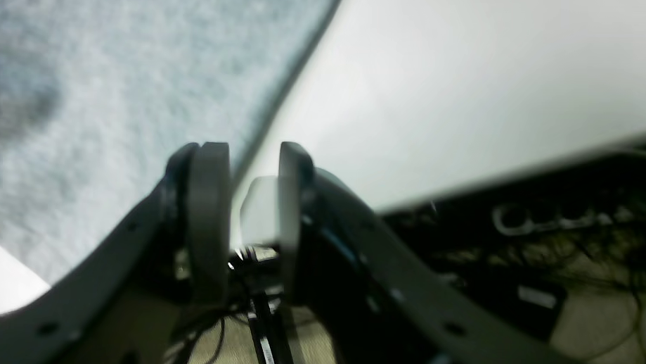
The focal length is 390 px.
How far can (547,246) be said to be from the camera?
77.1 cm

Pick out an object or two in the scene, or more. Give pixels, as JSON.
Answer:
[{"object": "sleeve", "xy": [105, 79]}]

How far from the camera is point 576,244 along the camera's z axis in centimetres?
76.1

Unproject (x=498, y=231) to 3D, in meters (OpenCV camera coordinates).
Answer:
(0.302, 0.087, 0.716)

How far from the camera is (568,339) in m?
0.786

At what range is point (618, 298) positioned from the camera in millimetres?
767

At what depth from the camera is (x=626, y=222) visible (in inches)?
27.70

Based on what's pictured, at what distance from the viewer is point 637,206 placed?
67.5 centimetres

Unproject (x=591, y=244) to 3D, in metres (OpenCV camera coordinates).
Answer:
(0.479, 0.114, 0.756)

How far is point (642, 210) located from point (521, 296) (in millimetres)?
239

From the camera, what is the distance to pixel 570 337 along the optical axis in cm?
78.5

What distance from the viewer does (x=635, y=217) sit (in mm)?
675
